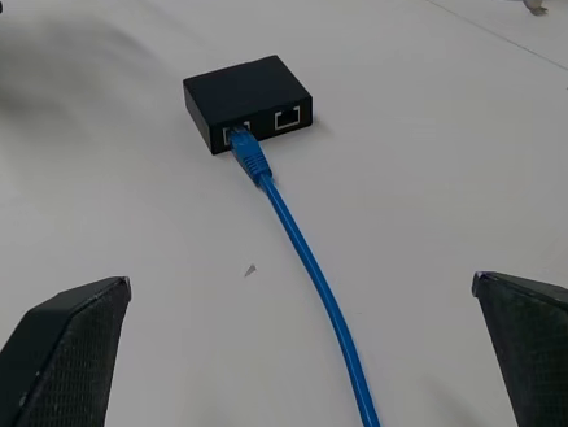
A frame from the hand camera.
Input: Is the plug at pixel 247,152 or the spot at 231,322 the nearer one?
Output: the spot at 231,322
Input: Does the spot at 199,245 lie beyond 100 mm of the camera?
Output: yes
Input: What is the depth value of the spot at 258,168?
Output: about 231 mm
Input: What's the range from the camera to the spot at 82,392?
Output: about 72 mm
